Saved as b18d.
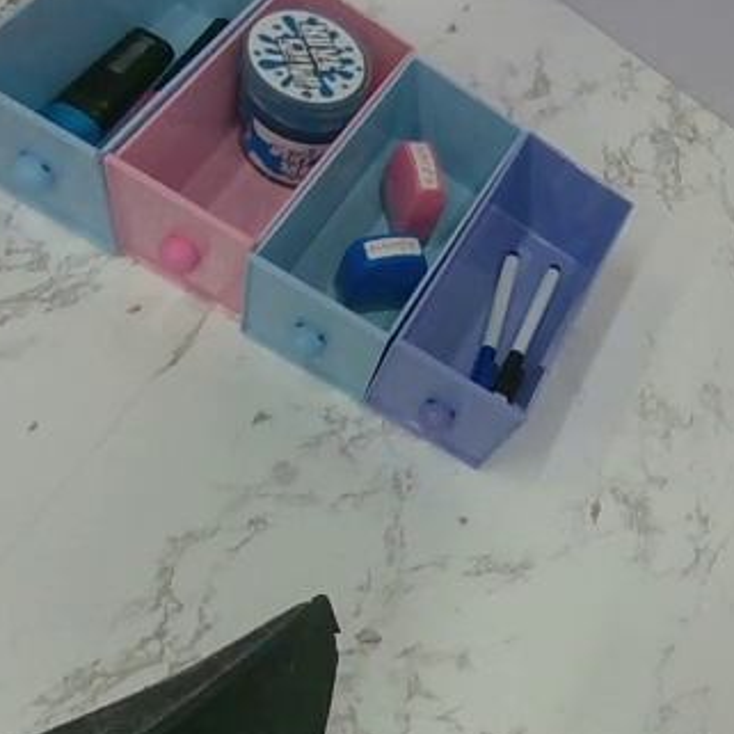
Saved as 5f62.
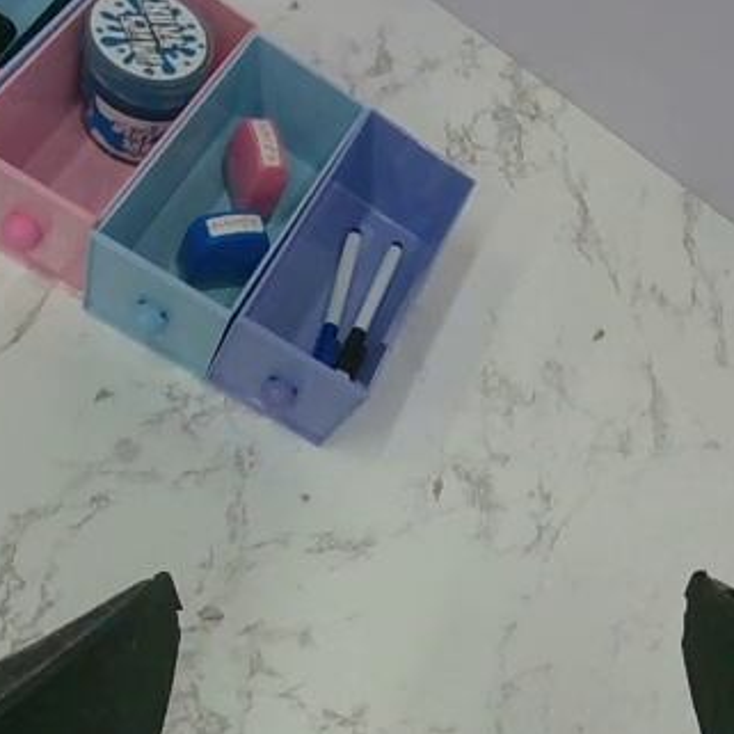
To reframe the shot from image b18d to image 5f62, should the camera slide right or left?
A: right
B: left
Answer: A
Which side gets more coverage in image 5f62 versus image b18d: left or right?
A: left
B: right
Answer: B
